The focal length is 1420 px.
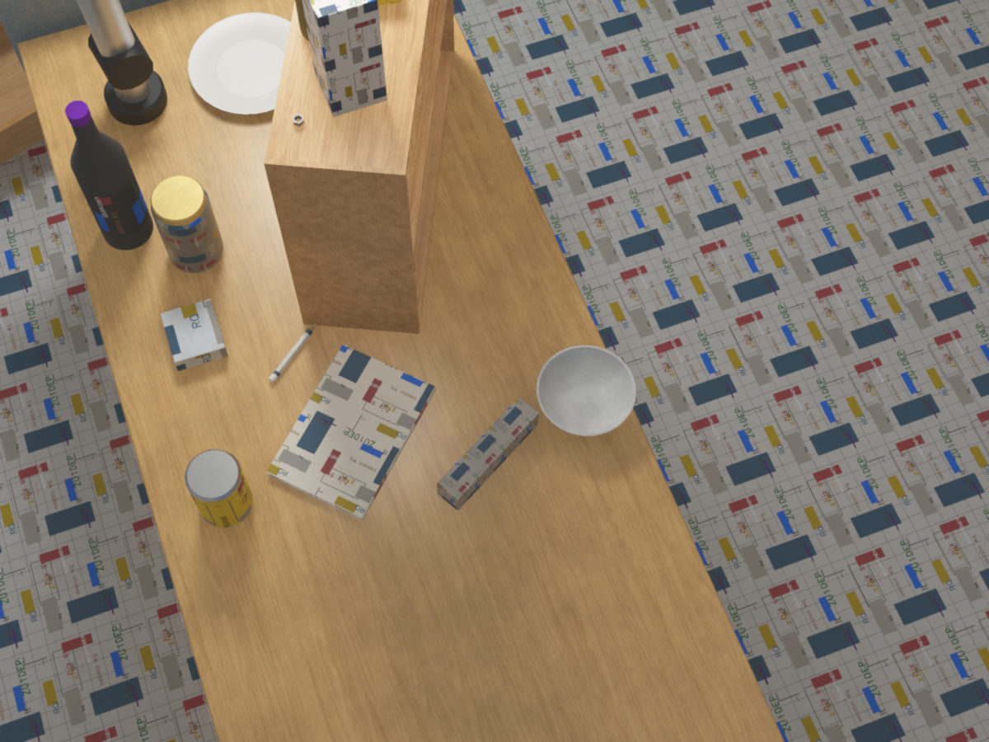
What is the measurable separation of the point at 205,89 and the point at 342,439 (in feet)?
2.088

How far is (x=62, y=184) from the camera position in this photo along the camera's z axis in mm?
2166

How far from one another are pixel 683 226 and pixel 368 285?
117.2 cm

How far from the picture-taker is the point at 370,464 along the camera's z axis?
196.4cm

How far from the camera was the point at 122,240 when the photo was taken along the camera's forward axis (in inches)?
82.35

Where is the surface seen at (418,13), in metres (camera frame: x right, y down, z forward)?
(-0.096, -0.449, 1.787)

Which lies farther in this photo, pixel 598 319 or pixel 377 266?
pixel 598 319

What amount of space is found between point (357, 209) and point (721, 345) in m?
1.248

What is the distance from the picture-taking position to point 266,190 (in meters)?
2.165

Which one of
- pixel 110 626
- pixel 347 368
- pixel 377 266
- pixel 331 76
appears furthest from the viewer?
pixel 110 626

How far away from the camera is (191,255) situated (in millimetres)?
2050

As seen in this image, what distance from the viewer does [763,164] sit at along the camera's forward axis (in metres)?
3.020

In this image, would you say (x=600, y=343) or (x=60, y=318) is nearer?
(x=600, y=343)

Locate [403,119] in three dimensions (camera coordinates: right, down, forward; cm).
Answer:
(-11.0, -30.4, 171.9)

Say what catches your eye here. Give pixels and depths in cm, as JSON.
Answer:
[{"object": "plate", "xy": [240, 62], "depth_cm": 226.2}, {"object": "box", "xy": [488, 453], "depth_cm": 193.9}]

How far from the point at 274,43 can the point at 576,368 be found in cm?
74.6

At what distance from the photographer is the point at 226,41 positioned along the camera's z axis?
2.274 m

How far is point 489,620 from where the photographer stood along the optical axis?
188.4 cm
